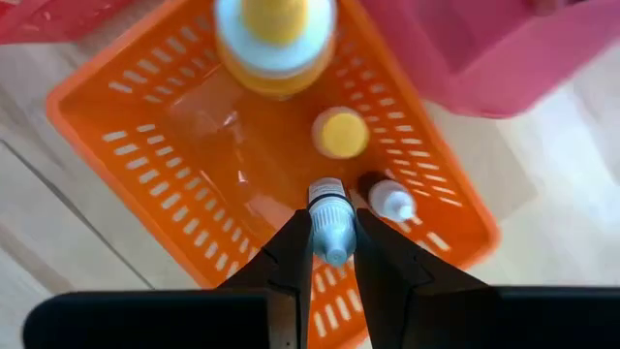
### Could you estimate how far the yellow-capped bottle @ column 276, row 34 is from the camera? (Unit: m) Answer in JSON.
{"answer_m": 0.069}

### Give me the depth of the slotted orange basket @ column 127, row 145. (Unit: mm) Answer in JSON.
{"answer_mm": 132}

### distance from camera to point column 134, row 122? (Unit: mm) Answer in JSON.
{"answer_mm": 145}

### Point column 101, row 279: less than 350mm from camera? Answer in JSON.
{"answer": true}

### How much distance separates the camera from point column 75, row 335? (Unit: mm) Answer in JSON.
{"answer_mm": 34}

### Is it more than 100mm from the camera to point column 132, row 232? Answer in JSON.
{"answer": true}

